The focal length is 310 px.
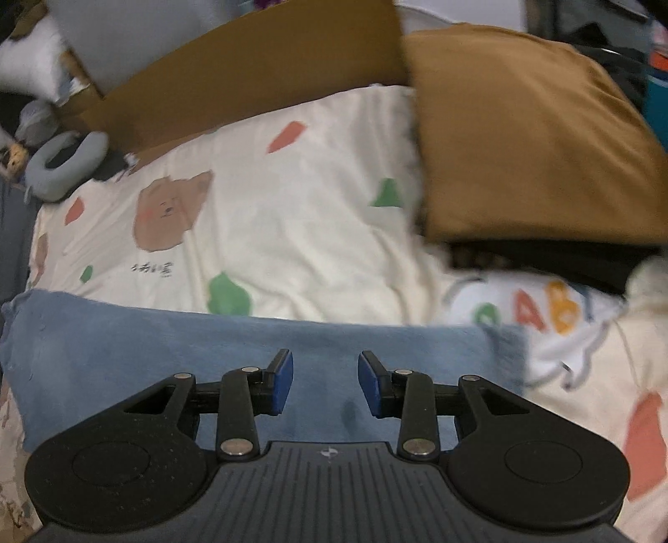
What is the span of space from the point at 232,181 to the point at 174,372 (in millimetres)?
282

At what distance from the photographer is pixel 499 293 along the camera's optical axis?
0.229 meters

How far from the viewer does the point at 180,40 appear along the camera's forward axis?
0.465 m

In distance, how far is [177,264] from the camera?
37.2 centimetres

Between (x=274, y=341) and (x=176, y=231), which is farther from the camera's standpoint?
(x=176, y=231)

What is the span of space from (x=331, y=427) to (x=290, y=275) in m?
0.150

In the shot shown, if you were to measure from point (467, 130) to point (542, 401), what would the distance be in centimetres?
21.8

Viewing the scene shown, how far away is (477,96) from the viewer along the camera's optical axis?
0.207m

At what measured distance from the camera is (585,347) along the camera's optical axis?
184 mm

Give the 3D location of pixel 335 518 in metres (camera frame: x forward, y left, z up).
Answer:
(0.039, -0.001, -0.037)

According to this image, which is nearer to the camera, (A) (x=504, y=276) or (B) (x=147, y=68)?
(A) (x=504, y=276)

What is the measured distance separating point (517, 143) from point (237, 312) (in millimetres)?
297

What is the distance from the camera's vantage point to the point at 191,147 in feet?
1.809

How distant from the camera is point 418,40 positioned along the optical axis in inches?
9.87

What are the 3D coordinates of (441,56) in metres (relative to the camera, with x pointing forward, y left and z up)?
(0.227, -0.106, 0.218)

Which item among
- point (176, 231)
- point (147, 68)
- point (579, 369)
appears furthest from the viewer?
point (147, 68)

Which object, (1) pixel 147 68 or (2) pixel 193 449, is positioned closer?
(2) pixel 193 449

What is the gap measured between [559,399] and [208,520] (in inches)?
9.54

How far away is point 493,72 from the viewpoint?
0.208 metres

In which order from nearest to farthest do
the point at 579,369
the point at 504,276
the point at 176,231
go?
the point at 579,369 < the point at 504,276 < the point at 176,231

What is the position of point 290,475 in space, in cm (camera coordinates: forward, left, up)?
(4.9, 0.8, -3.6)

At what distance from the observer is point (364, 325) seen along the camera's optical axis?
24.8cm

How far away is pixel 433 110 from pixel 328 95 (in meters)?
0.342
